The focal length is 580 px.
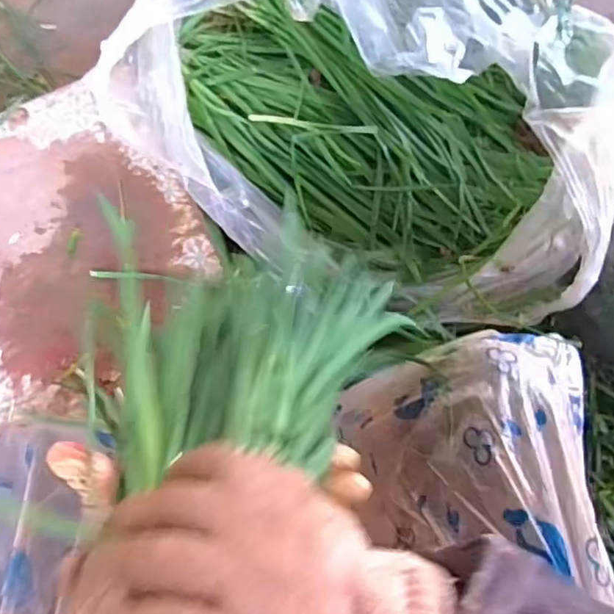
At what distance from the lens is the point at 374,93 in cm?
65.3

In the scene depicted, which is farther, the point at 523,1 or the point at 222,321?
the point at 523,1

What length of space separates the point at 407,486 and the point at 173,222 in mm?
384

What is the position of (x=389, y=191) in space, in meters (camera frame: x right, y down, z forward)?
(0.091, -0.132, 0.657)

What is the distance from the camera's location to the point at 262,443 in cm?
26.9

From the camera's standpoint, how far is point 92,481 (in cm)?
26.8

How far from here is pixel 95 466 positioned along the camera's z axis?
0.272 m

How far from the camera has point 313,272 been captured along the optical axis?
66.6cm

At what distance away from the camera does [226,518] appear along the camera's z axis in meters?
0.215

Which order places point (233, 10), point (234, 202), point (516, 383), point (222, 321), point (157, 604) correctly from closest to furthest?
point (157, 604) → point (222, 321) → point (516, 383) → point (234, 202) → point (233, 10)

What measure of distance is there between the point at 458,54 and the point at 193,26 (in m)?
0.277

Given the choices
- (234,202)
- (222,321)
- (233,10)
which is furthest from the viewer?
(233,10)

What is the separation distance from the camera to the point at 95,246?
2.108ft

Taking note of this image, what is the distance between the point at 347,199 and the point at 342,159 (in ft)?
0.149

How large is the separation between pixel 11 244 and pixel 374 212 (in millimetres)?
415

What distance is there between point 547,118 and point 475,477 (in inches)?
16.49

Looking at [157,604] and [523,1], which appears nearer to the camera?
[157,604]

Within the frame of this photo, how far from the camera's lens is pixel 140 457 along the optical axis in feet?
0.899

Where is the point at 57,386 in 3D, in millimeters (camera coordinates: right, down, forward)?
(-267, 83, 603)

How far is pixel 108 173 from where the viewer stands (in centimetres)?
65.9

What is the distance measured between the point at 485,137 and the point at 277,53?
0.260 m

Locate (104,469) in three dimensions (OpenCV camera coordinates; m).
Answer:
(-0.098, 0.077, 0.274)

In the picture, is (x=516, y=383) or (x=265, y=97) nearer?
(x=516, y=383)
